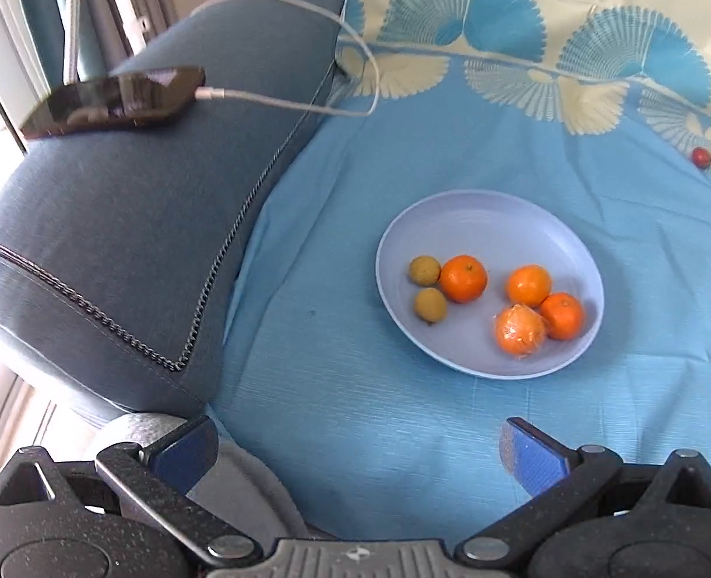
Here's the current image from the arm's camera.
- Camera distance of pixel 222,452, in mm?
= 263
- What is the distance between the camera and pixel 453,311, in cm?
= 34.9
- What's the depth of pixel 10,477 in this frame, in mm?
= 65
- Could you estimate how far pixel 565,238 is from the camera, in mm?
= 371
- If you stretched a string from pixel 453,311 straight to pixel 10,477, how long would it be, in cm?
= 32.4
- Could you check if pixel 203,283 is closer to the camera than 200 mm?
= No.
